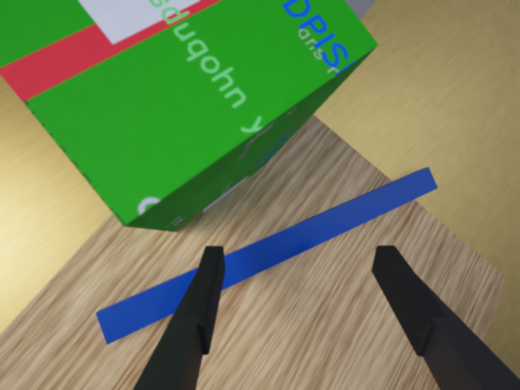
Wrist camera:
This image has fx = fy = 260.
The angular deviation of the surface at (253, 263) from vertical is 90 deg.
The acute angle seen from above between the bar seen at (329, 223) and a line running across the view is 23 deg.
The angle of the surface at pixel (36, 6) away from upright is 90 deg.
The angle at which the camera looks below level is 75 deg.
